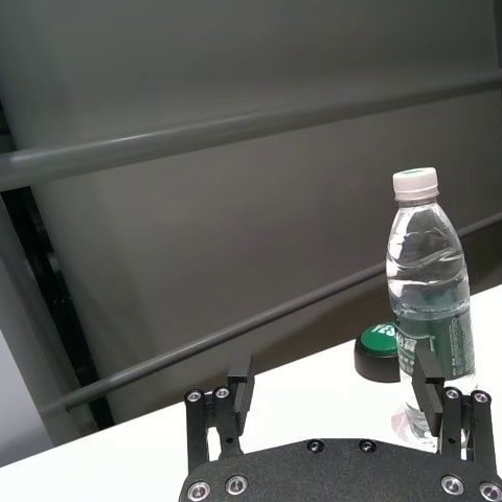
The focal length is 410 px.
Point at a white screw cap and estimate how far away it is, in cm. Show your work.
Position in the image: (414, 183)
Opposite edges: (393, 187), (438, 181)
Apparent size = sqrt((438 - 393)**2 + (187 - 181)**2) = 45 px
True size ~ 3.2 cm
Distance from the camera = focal length * true size / apparent size = 410 * 3.2 / 45 = 29.2 cm
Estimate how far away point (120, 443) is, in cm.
42.5
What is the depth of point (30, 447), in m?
0.46
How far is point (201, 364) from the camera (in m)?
0.94
